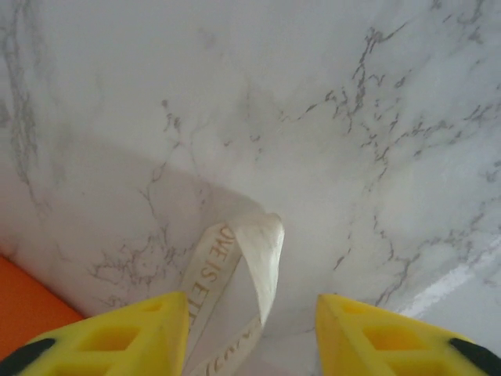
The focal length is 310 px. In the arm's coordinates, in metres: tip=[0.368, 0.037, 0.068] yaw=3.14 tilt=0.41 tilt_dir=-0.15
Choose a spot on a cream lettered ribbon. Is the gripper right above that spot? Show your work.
Cream lettered ribbon: at (253, 236)
Going straight down, the gripper lands at: (301, 227)
Error right in the image: about -0.015 m
Error up in the image: about 0.002 m
Image right, in the arm's axes = (cos(yaw), sin(yaw)) = (cos(3.14), sin(3.14)) = (-1.000, 0.002)
Image up, in the arm's axes = (-sin(yaw), cos(yaw)) = (-0.002, -1.000)
Move = error right * image right + error up * image up = -0.015 * (-1.000, 0.002) + 0.002 * (-0.002, -1.000) = (0.015, -0.002) m
Target = tip + move = (0.368, 0.037) + (0.015, -0.002) = (0.383, 0.035) m
Distance to move = sqrt(0.015^2 + (-0.002)^2) = 0.015 m
Lined up (within 0.02 m)? 0.015 < 0.02, so yes
